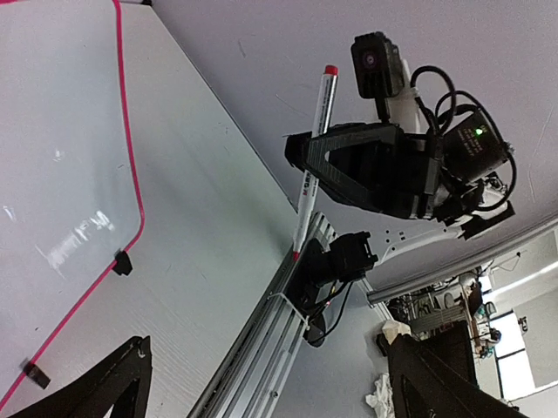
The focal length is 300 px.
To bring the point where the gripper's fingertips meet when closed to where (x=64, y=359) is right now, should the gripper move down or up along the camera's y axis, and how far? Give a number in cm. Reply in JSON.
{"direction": "down", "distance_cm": 10.6}

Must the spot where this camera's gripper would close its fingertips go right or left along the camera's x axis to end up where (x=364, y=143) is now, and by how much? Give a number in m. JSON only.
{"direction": "right", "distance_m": 0.068}

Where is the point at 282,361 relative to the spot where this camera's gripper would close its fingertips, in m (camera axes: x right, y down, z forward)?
(0.018, 0.206, 0.350)

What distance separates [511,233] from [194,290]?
73.0 centimetres

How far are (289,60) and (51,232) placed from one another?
572mm

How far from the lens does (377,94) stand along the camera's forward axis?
217 mm

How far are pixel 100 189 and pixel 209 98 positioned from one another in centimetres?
44.4

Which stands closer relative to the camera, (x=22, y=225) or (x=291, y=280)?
(x=22, y=225)

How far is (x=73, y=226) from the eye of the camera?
0.231m

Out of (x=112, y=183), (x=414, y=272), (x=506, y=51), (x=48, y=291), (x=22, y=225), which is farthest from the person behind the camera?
(x=414, y=272)

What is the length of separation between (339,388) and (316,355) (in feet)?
0.336

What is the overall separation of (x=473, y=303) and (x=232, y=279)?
3.154 meters

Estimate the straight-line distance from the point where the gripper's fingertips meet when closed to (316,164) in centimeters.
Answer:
11.8

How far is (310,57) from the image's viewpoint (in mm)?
586

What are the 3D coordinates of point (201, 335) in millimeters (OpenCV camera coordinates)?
(-94, 179, 373)

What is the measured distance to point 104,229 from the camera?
27.6cm

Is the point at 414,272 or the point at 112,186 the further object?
the point at 414,272

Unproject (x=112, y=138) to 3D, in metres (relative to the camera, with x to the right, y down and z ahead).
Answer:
(-0.154, -0.064, 0.256)

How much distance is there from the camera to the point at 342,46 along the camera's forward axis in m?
0.552

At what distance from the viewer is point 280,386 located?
0.412 m

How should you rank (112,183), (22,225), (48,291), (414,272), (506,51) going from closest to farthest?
(22,225), (48,291), (112,183), (506,51), (414,272)

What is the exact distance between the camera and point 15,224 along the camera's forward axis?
0.168 metres

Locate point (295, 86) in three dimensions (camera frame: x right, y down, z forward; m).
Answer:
(0.054, -0.262, 0.626)

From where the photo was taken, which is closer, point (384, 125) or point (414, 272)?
point (384, 125)

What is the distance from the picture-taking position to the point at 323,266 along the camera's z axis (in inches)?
22.73

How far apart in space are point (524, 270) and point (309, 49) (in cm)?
448.6

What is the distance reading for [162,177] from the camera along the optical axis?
443 millimetres
